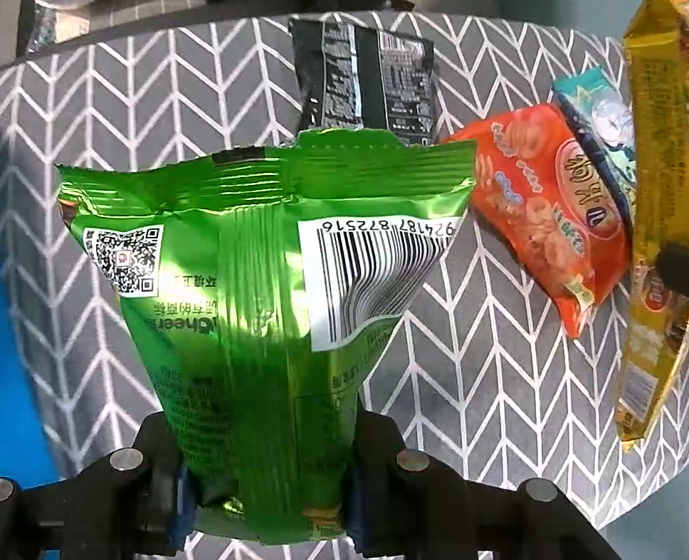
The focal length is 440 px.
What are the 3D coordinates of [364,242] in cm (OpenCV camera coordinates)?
(0.3, -0.6, 7.1)

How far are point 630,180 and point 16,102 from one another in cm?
42.2

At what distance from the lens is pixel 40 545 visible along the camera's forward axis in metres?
0.06

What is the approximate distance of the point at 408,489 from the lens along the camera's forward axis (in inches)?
3.06

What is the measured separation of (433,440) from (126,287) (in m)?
0.21

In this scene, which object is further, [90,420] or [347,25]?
[347,25]

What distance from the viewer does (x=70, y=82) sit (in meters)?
0.21

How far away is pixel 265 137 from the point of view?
0.773 feet

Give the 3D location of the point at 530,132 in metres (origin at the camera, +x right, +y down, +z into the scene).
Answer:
(0.108, -0.080, 0.221)

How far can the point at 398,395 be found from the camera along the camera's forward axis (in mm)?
235

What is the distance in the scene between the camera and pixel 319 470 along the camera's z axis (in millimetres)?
81

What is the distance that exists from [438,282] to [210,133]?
0.508 feet

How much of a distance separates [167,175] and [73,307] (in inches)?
6.85

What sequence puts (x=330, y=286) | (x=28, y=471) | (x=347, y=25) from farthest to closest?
1. (x=347, y=25)
2. (x=28, y=471)
3. (x=330, y=286)

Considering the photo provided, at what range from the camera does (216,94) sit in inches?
9.16

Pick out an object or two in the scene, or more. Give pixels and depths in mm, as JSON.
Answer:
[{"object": "green bag", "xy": [269, 284], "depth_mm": 67}, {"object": "black packet", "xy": [365, 85], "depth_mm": 222}, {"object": "orange packet", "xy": [547, 213], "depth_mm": 234}, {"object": "counter", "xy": [447, 391], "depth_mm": 241}]

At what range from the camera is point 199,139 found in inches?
8.96

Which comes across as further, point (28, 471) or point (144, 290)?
point (28, 471)
